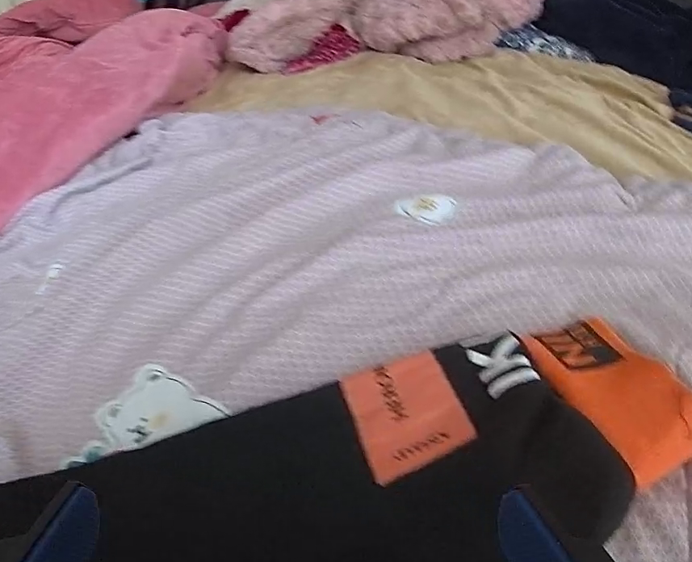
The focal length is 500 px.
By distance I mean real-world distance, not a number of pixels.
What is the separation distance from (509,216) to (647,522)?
0.634 feet

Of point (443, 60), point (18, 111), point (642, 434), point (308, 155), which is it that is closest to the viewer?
point (642, 434)

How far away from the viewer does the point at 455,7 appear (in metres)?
0.595

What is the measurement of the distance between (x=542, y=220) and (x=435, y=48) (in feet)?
1.618

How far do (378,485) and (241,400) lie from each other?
0.252ft

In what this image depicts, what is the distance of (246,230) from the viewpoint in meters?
0.310

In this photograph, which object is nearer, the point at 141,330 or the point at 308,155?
the point at 141,330

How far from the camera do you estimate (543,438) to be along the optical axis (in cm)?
15.5

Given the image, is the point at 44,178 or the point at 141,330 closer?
the point at 141,330

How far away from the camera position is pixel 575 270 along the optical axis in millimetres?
247

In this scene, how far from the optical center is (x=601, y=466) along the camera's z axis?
5.36 inches

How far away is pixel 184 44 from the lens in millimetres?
593

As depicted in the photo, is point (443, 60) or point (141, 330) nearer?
point (141, 330)

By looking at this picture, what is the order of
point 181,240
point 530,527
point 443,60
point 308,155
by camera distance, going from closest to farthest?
point 530,527
point 181,240
point 308,155
point 443,60

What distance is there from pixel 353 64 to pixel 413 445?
62.7cm

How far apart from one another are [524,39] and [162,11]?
57.1 cm

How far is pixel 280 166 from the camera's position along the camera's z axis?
1.234 feet

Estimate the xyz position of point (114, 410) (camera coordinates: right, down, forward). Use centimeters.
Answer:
(-11.4, 6.2, 22.0)

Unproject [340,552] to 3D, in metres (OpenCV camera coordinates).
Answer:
(0.000, 0.091, 0.149)

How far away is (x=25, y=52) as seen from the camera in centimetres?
80.3

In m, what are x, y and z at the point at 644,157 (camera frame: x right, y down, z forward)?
(0.253, -0.113, 0.357)

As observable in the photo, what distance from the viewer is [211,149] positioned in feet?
1.424

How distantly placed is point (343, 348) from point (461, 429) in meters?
0.075
